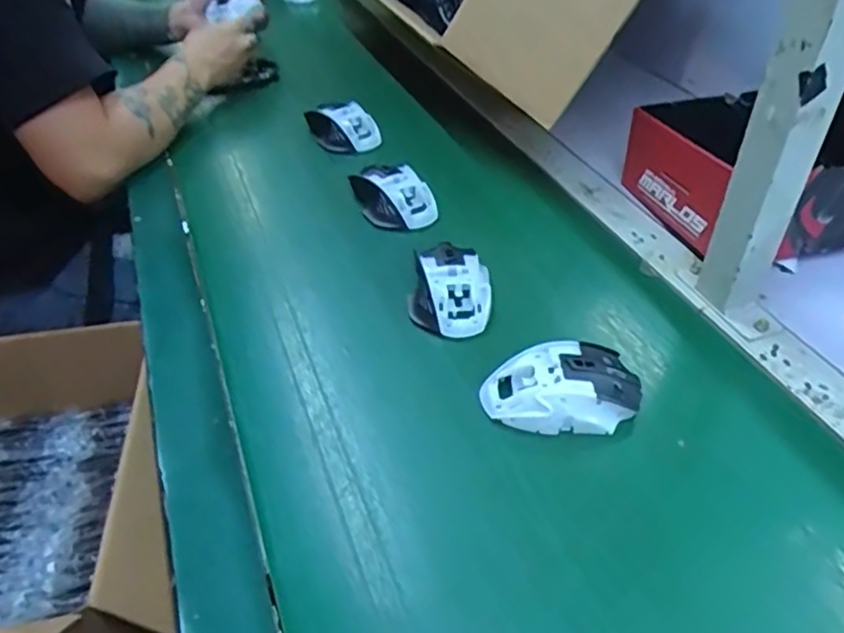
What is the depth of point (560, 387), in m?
0.459
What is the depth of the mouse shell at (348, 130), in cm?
77.4
